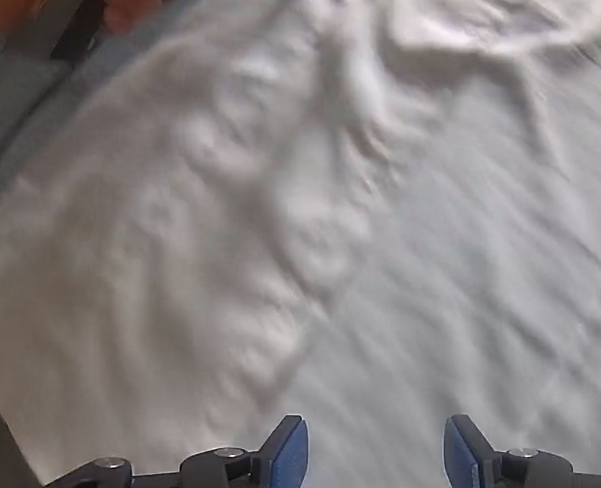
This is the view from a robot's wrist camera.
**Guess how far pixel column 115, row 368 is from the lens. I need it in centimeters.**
26.1 cm

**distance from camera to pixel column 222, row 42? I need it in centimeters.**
36.3 cm

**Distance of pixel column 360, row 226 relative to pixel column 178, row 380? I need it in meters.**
0.116 m

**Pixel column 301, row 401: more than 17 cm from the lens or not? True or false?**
true

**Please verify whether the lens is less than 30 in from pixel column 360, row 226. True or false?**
true

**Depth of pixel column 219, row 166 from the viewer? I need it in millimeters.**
309 mm

